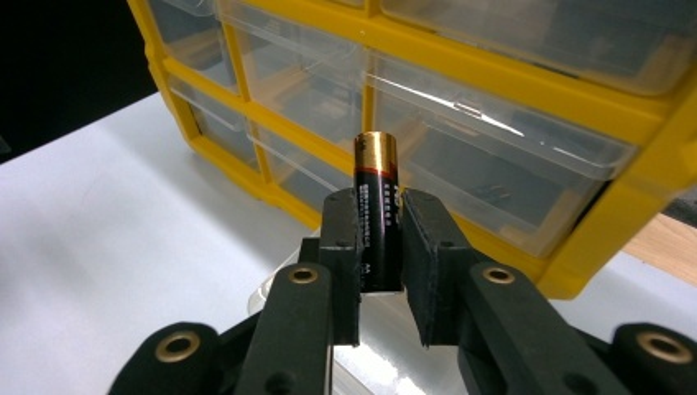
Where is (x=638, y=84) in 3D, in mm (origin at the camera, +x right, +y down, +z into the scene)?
(94, -36, 114)

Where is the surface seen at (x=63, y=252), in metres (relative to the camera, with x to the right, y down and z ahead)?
(-0.273, 0.053, 0.340)

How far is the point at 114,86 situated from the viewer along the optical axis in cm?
71.7

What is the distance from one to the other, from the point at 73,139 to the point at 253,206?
0.904 ft

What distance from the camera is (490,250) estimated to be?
194mm

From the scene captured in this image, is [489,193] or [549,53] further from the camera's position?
[489,193]

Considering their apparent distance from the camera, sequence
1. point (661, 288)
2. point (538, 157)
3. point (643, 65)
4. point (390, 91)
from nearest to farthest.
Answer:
1. point (643, 65)
2. point (538, 157)
3. point (390, 91)
4. point (661, 288)

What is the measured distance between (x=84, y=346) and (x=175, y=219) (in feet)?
0.426

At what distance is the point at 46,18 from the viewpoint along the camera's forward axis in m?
0.608

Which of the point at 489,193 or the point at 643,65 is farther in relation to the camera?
the point at 489,193

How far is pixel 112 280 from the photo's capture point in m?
0.318

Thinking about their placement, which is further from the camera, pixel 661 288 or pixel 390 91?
pixel 661 288

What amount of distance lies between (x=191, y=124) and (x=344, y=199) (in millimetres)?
359

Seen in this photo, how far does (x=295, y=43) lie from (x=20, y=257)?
34.6 cm

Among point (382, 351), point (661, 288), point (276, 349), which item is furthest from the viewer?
point (661, 288)

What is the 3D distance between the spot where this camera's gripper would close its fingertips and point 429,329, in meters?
0.044

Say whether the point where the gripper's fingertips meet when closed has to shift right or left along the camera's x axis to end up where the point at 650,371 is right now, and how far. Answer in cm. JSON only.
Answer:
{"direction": "right", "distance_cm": 3.4}

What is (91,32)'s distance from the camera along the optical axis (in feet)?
2.138

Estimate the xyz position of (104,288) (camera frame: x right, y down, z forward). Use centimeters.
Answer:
(-21.5, 8.1, 31.3)

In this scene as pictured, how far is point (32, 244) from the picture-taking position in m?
0.346

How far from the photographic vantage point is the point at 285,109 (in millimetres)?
263

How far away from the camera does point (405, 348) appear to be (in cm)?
27.4

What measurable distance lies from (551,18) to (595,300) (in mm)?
268

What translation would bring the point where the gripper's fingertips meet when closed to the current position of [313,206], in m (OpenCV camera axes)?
(-0.041, 0.002, 0.221)

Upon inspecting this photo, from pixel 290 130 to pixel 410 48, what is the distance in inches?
5.17

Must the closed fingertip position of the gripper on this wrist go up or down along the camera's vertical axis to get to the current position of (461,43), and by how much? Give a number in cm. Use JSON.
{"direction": "up", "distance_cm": 6.9}

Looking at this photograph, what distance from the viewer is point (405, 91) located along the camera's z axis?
6.53 inches
